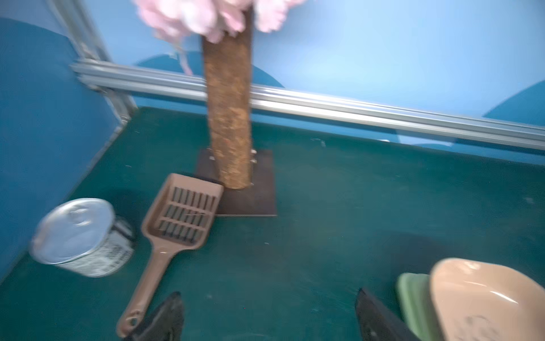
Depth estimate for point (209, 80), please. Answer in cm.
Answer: 19.5
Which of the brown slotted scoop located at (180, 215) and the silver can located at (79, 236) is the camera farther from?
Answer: brown slotted scoop
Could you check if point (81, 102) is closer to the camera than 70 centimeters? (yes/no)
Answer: yes
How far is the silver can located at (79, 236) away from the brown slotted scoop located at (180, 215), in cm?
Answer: 10.7
